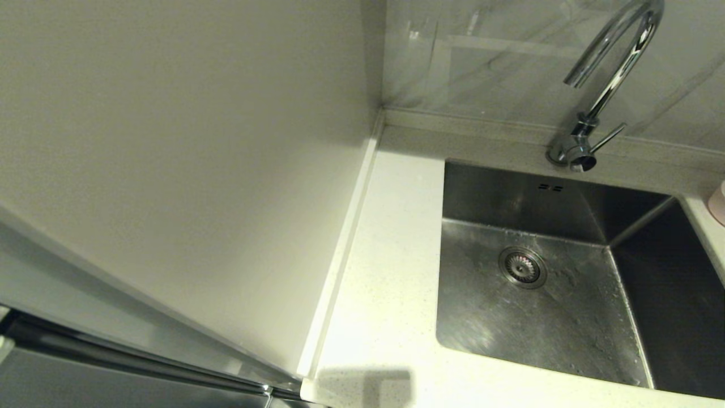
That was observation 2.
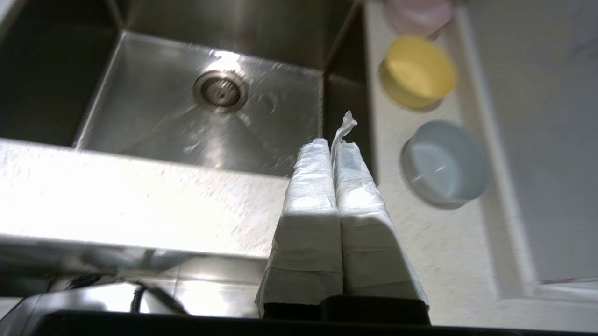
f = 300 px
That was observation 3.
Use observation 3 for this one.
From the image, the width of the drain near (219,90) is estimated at 11.3 centimetres.
